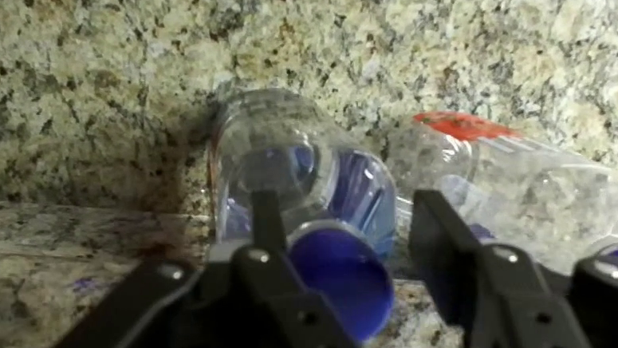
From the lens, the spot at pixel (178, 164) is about 32 cm away.
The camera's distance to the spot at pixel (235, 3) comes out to 30 cm.
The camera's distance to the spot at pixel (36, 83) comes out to 30 cm.
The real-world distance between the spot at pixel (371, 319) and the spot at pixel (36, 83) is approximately 23 cm.
